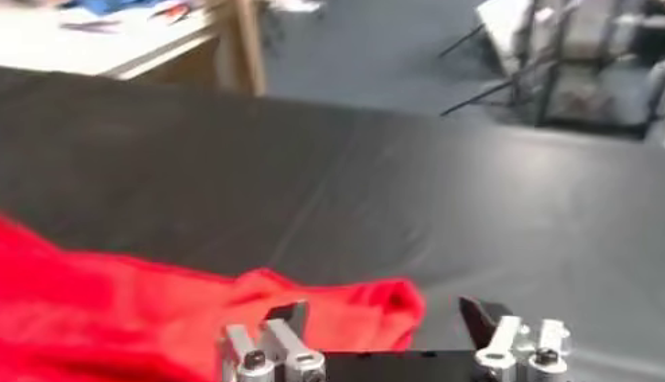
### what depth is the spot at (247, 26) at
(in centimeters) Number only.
109

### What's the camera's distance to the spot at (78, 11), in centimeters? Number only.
103

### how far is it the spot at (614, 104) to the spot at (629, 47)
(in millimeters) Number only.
1092

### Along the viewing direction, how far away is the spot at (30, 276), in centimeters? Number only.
35

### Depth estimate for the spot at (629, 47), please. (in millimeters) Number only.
3190

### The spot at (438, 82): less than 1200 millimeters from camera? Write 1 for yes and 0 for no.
0

